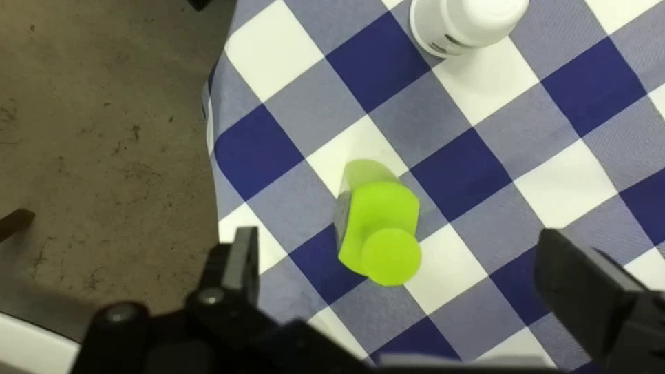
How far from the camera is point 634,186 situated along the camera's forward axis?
30.2cm

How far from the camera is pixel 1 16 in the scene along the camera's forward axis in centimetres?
98.3

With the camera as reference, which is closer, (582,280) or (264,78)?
(582,280)

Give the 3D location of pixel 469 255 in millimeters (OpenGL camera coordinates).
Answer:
(81, -40, -306)

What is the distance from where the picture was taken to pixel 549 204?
0.991 feet

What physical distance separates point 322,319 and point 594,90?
0.670ft

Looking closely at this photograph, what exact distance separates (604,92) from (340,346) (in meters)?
0.26

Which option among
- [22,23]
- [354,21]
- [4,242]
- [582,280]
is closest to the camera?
[582,280]

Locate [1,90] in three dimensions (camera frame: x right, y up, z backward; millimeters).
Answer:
(-691, 201, -1011)

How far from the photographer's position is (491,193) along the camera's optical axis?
300mm

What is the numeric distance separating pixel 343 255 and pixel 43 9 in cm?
104.2

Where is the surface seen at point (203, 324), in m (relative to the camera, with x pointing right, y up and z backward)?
(-0.028, -0.029, -0.106)

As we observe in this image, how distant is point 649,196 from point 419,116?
0.14 m

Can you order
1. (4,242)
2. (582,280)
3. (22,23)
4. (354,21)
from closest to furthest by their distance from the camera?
(582,280), (354,21), (22,23), (4,242)

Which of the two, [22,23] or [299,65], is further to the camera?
[22,23]

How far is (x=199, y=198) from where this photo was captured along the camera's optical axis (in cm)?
105.7

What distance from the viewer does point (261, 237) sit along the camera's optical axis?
0.30 meters

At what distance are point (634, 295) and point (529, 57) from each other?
192 millimetres

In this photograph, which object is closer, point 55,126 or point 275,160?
point 275,160

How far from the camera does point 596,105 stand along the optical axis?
0.29 meters

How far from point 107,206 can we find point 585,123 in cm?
99.2

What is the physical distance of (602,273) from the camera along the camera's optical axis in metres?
0.13

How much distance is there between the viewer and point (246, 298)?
0.12 metres
